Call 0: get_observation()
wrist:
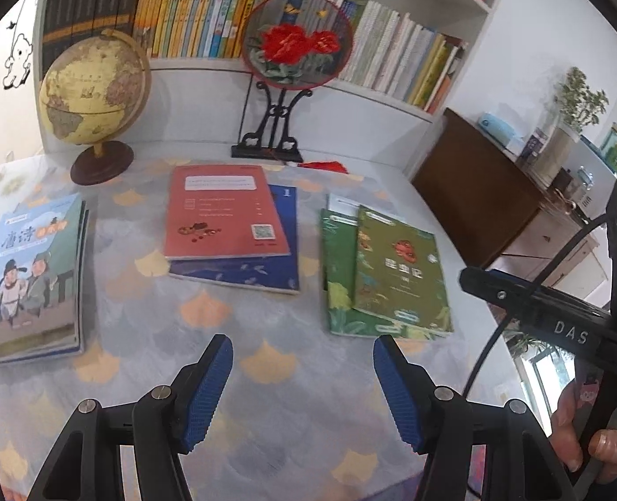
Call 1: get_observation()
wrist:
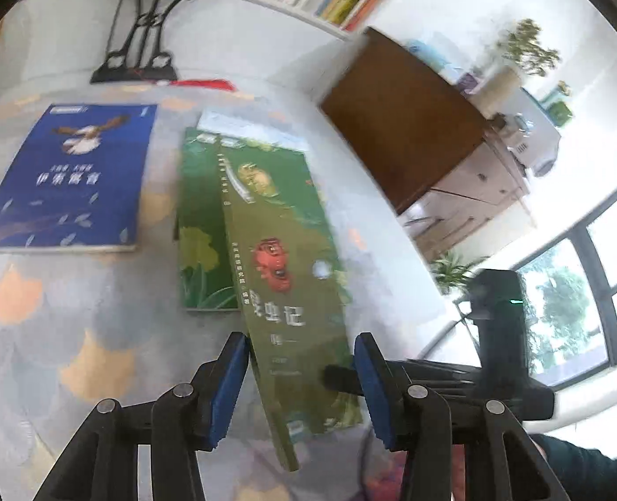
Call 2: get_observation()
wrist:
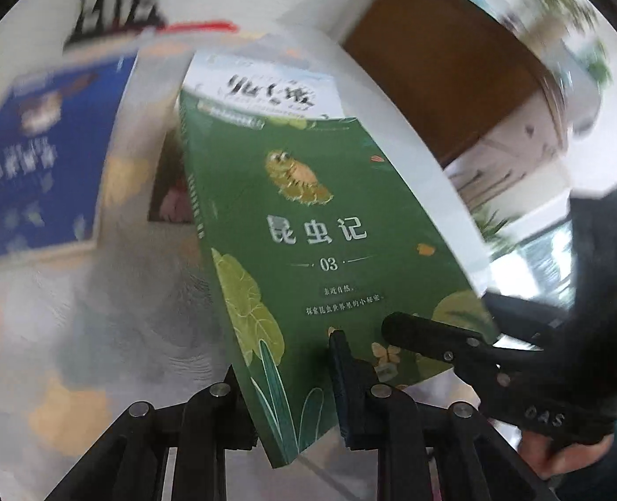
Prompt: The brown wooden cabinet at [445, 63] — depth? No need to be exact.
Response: approximately 0.32 m

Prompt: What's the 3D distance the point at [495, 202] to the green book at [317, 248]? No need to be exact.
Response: approximately 1.62 m

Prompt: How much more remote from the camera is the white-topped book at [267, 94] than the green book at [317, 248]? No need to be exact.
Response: approximately 0.10 m

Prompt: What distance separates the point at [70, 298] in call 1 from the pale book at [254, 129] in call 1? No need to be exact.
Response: approximately 0.32 m

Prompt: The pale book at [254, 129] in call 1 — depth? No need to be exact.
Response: approximately 0.36 m

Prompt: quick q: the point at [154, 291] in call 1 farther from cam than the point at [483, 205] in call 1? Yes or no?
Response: no

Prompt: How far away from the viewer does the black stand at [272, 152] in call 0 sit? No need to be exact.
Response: approximately 0.55 m

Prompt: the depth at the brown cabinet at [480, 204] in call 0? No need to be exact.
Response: approximately 0.54 m

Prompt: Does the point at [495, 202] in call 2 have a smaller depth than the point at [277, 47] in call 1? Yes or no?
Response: no

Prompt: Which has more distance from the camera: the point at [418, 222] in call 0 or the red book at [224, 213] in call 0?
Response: the point at [418, 222] in call 0

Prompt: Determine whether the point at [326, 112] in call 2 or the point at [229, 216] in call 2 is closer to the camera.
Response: the point at [229, 216] in call 2

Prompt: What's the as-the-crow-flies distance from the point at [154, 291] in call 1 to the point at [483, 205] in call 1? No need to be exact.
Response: approximately 1.01 m

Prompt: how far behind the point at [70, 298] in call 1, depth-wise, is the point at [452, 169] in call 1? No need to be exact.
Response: approximately 0.29 m

